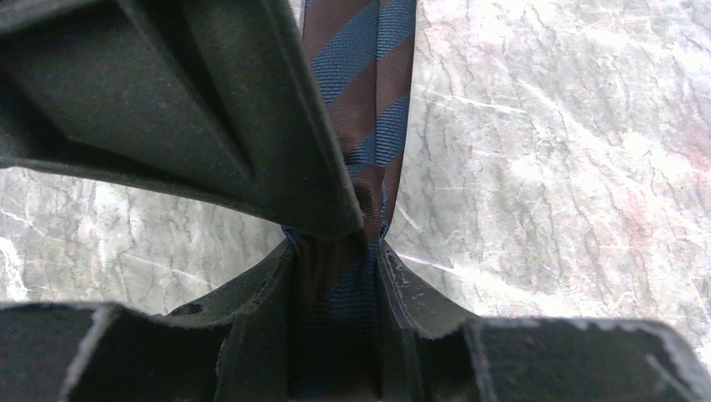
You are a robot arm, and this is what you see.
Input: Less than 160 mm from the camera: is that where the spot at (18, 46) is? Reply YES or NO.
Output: YES.
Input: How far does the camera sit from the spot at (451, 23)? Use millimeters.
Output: ~171 mm.
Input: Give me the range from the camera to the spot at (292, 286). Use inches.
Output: ~3.8 in.
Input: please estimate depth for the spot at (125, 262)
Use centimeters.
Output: ~16.0 cm.
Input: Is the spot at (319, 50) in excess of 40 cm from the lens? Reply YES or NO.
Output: NO.
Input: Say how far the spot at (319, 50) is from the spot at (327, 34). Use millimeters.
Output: ~8 mm.
